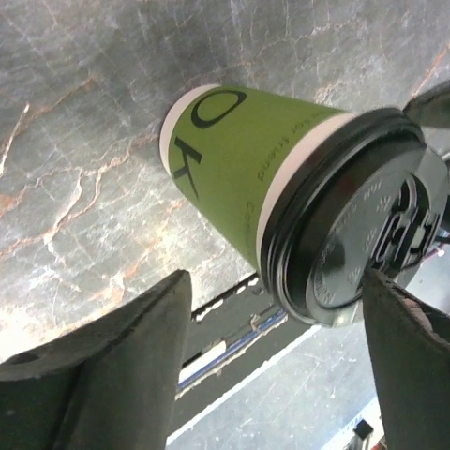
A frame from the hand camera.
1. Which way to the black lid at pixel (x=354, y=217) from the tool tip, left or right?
right
